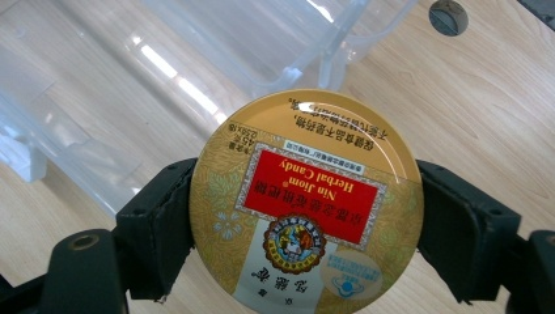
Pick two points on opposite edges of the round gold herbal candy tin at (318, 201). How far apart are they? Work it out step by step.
Actual size ~ 6.6 cm
Endpoints: (190, 201), (422, 201)
Size in pixels = 422 - 190 = 232 px
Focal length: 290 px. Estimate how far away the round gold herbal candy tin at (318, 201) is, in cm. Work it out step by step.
Distance from the camera = focal length * actual size / size in pixels = 290 * 6.6 / 232 = 8.2 cm
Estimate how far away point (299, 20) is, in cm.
31.8
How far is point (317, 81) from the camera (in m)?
0.307
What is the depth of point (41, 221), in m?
0.256
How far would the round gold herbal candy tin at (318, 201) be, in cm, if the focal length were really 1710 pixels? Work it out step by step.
Distance from the camera = focal length * actual size / size in pixels = 1710 * 6.6 / 232 = 48.6 cm
